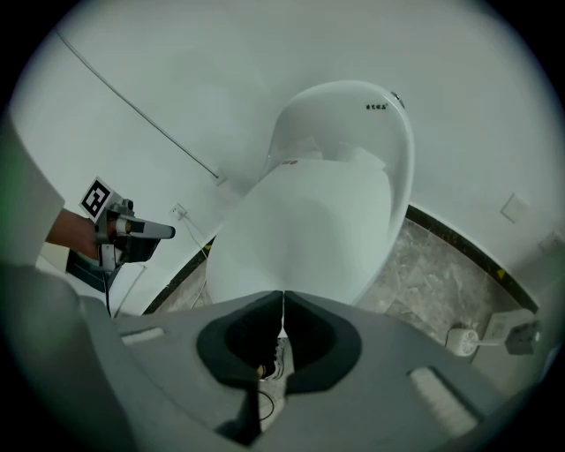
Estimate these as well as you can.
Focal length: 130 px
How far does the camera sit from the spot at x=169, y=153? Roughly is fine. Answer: about 57 centimetres
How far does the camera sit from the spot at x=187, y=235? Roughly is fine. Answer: about 86 centimetres
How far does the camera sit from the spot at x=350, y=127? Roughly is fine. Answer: about 27 centimetres
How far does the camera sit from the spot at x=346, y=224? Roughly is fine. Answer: about 22 centimetres
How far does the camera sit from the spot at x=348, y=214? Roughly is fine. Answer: about 22 centimetres
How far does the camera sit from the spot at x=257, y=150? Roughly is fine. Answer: about 87 centimetres
